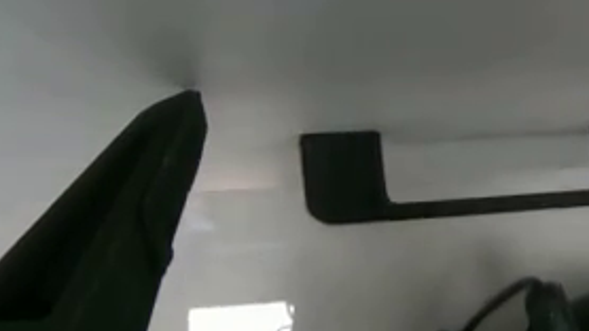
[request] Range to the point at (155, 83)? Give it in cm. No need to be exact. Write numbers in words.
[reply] thirteen centimetres
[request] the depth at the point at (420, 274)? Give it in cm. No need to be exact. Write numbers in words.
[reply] twenty-five centimetres
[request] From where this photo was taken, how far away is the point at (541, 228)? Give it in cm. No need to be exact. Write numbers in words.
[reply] twenty-five centimetres
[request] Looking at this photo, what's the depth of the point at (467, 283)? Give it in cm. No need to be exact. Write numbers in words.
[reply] twenty-five centimetres
